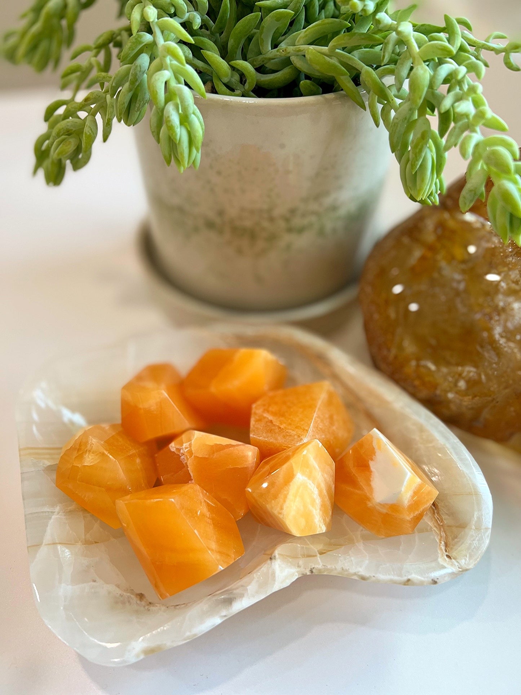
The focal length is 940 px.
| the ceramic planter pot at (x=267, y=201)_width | 12.8 cm. |
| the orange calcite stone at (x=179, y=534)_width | 4.4 cm. |
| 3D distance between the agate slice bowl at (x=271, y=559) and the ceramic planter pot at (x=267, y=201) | 17.1 cm. |
